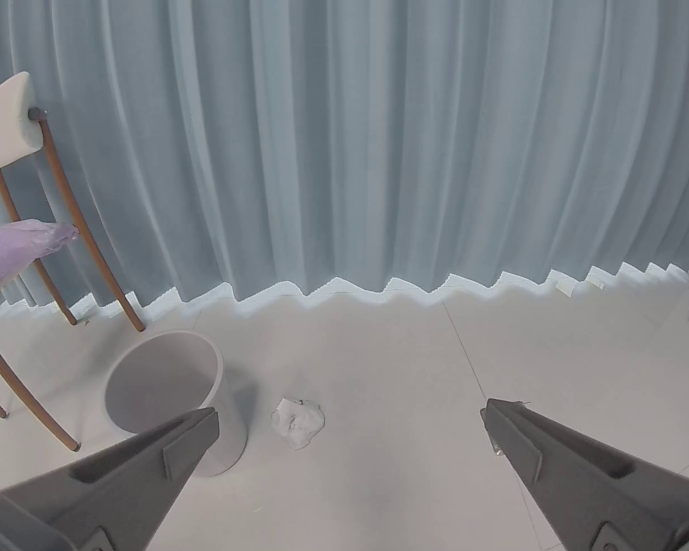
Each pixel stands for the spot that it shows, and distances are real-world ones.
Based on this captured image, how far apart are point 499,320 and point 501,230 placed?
0.888 ft

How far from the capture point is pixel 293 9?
46.5 cm

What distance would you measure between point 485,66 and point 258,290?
89.7cm

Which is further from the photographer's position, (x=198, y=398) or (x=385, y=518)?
(x=198, y=398)

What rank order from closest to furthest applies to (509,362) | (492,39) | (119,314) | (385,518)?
(385,518) < (492,39) < (509,362) < (119,314)

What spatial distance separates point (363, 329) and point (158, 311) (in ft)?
2.323

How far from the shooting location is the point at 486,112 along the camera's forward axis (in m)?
0.616

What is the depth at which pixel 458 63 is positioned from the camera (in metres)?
0.528

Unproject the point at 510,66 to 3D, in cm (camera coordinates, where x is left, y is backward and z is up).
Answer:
(-39.6, -53.7, 50.3)

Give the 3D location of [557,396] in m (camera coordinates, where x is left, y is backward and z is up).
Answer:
(-0.522, -0.579, -0.300)

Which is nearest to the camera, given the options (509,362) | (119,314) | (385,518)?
(385,518)

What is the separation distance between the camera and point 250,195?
765 mm

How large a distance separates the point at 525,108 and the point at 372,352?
2.458ft

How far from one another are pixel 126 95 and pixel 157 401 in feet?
2.322

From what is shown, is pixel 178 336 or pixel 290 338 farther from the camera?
pixel 290 338

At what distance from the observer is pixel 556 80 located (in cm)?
53.5

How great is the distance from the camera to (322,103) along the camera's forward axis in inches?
25.03

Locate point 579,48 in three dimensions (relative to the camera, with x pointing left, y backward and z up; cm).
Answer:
(-58.2, -47.2, 56.8)

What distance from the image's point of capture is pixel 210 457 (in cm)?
45.6

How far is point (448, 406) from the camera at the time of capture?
608 mm

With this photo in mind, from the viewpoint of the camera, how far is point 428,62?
0.551 m

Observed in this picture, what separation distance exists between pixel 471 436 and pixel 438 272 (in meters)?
0.479

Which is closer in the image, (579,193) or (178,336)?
(178,336)
